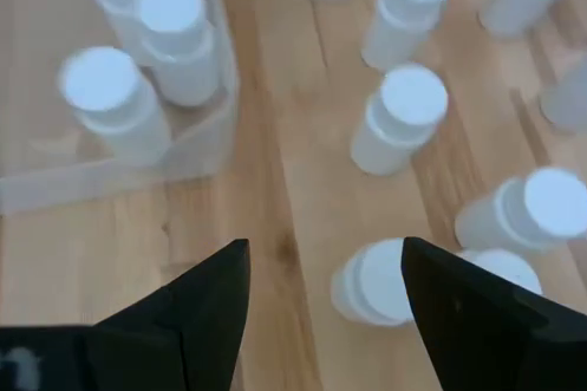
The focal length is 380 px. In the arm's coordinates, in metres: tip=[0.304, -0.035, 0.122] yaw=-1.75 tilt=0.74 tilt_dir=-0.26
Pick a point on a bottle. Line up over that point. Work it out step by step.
Bottle: at (378, 282)
Spot straight below the gripper: (299, 301)
Error right in the picture ≈ 0.029 m
Error up in the picture ≈ 0.001 m
Picture right, in the arm's axes = (cos(yaw), sin(yaw)) = (cos(-1.75), sin(-1.75)) = (-0.178, -0.984)
Picture up, in the arm's axes = (-sin(yaw), cos(yaw)) = (0.984, -0.178)
Move = error right · picture right + error up · picture up = 0.029 · (-0.178, -0.984) + 0.001 · (0.984, -0.178) = (-0.004, -0.029) m
New position = tip + move = (0.304, -0.035) + (-0.004, -0.029) = (0.300, -0.064) m
Distance to move = √((-0.004)² + (-0.029)²) = 0.029 m
Lined up to begin with (within 0.02 m)? 0.029 ≥ 0.02, so no
